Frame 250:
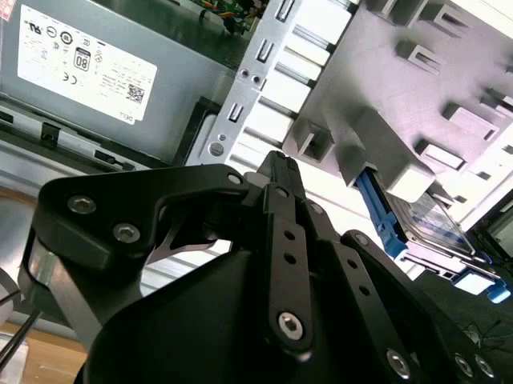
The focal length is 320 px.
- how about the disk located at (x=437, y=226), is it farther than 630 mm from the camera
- No.
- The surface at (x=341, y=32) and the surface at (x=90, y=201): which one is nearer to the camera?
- The surface at (x=90, y=201).
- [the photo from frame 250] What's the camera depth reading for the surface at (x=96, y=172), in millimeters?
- About 214 mm.
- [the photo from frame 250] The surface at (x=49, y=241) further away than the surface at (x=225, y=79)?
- No.
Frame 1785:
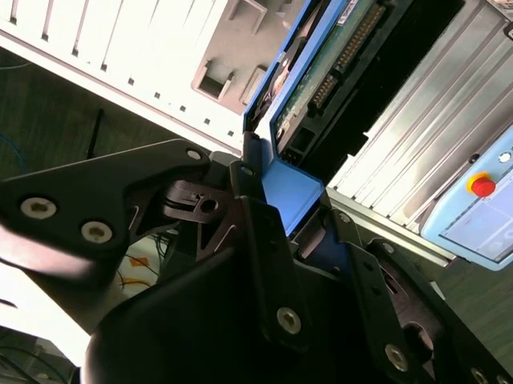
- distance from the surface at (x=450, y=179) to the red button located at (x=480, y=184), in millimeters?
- About 67 mm.
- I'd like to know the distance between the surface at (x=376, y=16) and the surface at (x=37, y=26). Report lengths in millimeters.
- About 477 mm.
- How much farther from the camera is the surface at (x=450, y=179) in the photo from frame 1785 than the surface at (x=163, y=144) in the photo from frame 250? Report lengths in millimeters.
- 317 mm.
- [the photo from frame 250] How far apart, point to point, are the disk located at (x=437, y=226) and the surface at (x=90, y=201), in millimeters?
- About 303 mm.
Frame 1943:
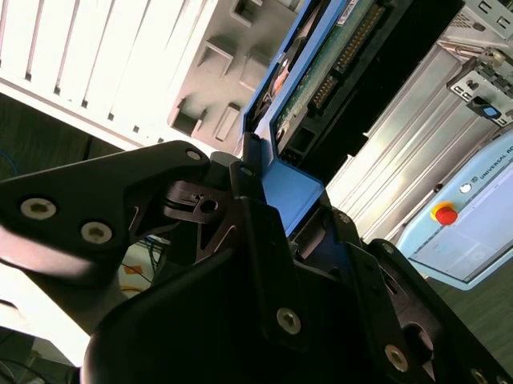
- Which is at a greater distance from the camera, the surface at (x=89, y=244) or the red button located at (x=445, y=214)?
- The red button located at (x=445, y=214).
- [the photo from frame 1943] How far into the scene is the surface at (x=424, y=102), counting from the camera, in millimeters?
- About 461 mm.
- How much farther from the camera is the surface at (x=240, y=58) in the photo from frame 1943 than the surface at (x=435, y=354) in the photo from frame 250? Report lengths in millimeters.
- 340 mm.
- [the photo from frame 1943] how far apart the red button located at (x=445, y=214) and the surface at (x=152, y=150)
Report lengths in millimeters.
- About 509 mm.
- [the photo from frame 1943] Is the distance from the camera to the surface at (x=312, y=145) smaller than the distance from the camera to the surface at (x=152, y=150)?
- No.
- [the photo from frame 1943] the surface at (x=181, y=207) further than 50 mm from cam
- Yes.
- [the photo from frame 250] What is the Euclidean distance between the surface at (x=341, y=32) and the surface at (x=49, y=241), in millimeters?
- About 323 mm.
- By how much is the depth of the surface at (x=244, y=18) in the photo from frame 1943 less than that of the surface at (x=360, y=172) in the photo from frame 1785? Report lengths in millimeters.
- 154 mm.
